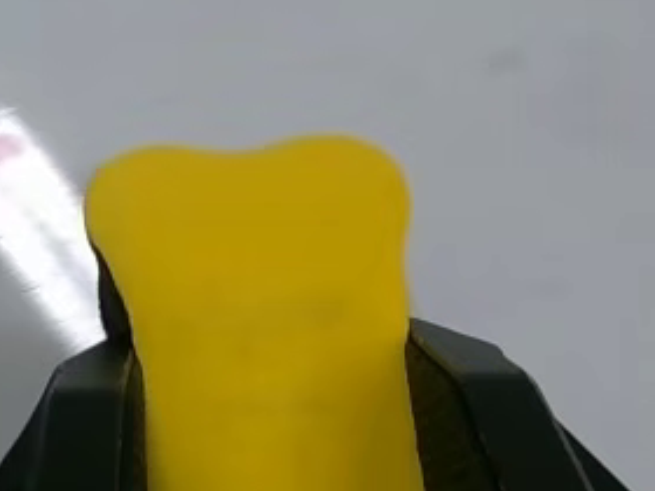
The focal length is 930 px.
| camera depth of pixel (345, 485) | 86 millimetres |
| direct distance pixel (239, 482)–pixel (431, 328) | 28 millimetres |
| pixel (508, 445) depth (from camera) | 74 millimetres |
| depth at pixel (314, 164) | 104 millimetres |
